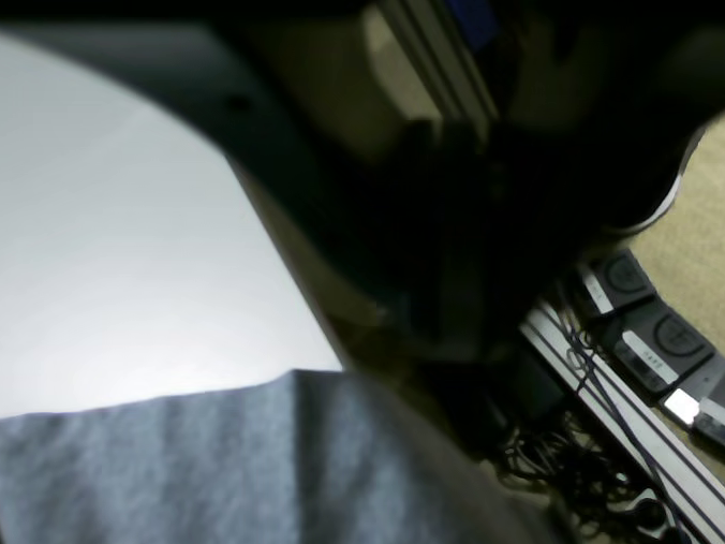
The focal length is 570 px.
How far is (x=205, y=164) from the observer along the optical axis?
0.831 feet

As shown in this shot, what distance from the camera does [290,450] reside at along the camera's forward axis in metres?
0.16

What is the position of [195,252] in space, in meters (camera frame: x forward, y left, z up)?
(0.230, 0.062, 0.007)

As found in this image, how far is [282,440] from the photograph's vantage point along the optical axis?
162 mm

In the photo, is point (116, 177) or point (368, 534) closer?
point (368, 534)

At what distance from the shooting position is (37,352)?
247 mm

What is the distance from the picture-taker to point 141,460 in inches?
7.36

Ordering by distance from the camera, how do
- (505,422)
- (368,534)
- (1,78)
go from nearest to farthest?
(368,534)
(1,78)
(505,422)

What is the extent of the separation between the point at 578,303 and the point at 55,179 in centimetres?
79.5

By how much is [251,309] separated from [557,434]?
737 millimetres

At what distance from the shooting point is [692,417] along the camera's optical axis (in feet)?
2.48

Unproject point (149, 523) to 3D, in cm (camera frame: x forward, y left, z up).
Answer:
(17.3, 5.8, -6.9)

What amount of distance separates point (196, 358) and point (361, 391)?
0.221ft

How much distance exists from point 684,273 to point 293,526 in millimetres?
901

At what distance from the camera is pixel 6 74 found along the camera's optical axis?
0.40 meters

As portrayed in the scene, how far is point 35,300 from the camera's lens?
0.27m

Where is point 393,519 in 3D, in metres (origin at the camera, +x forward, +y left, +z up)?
(0.138, -0.007, -0.059)

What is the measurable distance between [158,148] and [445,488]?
205 millimetres

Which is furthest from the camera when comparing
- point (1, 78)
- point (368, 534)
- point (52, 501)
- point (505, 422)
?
point (505, 422)

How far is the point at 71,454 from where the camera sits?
0.663 feet

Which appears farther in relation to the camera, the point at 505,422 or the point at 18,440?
the point at 505,422

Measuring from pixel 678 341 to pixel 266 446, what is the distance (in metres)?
0.81

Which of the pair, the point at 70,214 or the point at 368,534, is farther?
the point at 70,214
